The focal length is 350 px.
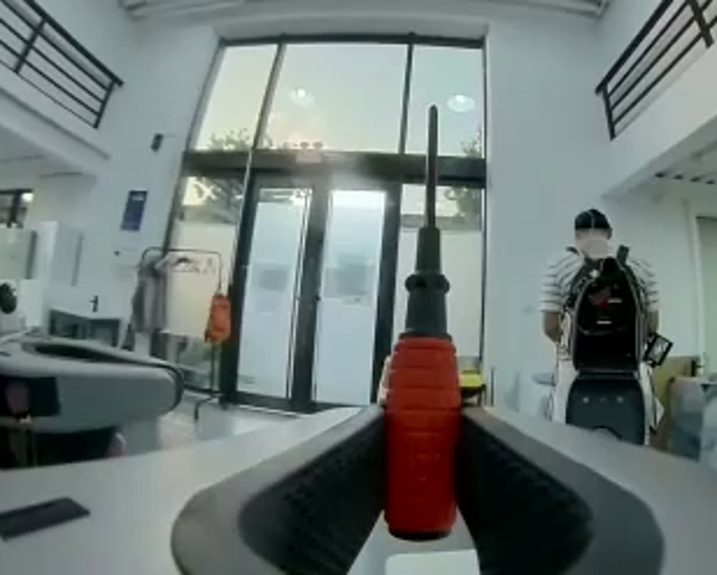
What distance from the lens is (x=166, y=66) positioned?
3.860 m

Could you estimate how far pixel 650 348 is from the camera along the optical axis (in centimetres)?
112.6

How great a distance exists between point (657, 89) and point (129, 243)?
18.032ft

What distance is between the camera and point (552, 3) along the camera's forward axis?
9.258 feet

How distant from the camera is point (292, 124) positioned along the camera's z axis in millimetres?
3752

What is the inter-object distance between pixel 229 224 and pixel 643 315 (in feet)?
12.297

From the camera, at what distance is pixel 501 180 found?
3080 mm

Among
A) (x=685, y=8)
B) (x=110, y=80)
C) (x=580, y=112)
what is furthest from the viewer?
(x=110, y=80)

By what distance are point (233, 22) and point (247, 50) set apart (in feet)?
1.314

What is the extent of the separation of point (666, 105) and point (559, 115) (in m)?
1.340

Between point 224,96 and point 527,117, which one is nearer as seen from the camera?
point 527,117

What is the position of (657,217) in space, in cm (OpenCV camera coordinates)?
(299.2, -62.5, 273.1)

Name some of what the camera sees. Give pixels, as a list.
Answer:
- red handle [422, 445]

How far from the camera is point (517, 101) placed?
3.060m

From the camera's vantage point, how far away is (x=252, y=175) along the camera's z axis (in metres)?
3.774

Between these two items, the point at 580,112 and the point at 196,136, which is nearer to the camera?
the point at 580,112

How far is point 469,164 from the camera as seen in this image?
3.335 meters

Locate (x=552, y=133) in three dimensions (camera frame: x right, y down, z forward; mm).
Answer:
(1932, -1525, 2973)
